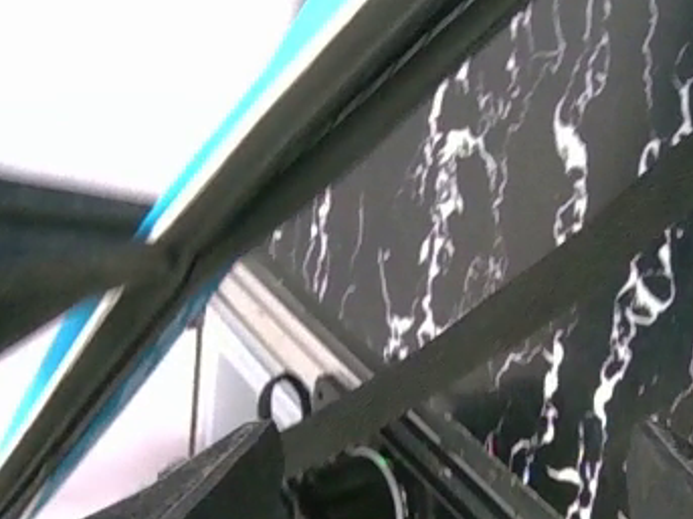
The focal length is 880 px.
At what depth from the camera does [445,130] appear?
47.3cm

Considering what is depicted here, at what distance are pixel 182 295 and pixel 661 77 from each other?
0.220 metres

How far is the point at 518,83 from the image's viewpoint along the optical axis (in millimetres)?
419

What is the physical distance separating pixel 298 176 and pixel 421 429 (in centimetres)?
35.4

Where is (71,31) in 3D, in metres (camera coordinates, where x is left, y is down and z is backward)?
(0.187, -0.157, -0.649)

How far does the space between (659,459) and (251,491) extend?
0.192 ft

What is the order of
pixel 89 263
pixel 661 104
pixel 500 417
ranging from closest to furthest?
1. pixel 89 263
2. pixel 661 104
3. pixel 500 417

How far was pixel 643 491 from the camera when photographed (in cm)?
12.5

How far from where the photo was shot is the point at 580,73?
38.4 centimetres

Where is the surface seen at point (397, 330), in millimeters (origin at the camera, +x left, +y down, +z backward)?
(-32, 44, -532)

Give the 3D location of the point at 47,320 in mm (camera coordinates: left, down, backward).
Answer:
(75, 16, -234)

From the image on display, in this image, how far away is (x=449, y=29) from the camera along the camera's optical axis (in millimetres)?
163

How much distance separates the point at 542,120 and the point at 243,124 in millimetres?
247

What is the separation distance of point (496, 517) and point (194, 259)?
1.008ft

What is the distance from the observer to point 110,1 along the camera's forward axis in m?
0.652

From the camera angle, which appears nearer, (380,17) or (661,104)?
(380,17)

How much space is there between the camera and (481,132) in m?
0.446

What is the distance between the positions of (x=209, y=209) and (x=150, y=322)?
0.159 feet

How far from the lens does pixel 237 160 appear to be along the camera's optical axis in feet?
0.646

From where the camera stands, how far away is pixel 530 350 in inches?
16.90

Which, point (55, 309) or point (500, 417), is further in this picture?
point (500, 417)

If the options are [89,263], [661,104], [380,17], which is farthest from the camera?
[661,104]

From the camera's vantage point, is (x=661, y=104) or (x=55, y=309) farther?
(x=661, y=104)
